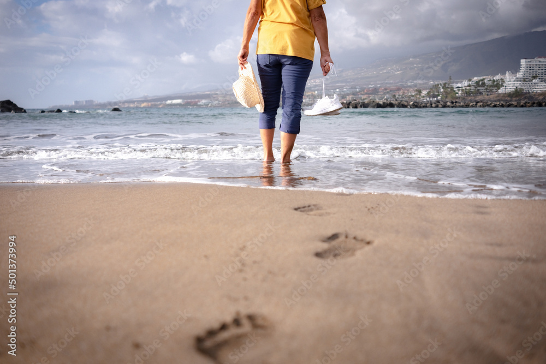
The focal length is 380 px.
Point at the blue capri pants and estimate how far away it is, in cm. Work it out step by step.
Location: (289, 85)
Endpoints: (282, 131), (284, 55)
Size in the image = sqrt((284 - 282)^2 + (131 - 55)^2) = 76 px
Physical size: about 55.4 cm
Depth = focal length * physical size / size in the image = 380 * 55.4 / 76 = 277.0 cm
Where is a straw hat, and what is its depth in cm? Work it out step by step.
Location: (248, 89)
Endpoints: (239, 67), (260, 112)
Size in the image = sqrt((260 - 239)^2 + (112 - 67)^2) = 50 px
Physical size: about 35.5 cm
Depth = focal length * physical size / size in the image = 380 * 35.5 / 50 = 269.8 cm
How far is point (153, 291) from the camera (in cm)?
118.2
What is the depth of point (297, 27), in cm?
267.5
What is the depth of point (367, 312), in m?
1.103
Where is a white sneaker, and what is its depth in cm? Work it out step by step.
Location: (324, 107)
Endpoints: (303, 112), (340, 102)
Size in the image = sqrt((340 - 303)^2 + (112 - 102)^2) = 38 px
Physical size: about 27.7 cm
Depth = focal length * physical size / size in the image = 380 * 27.7 / 38 = 277.0 cm
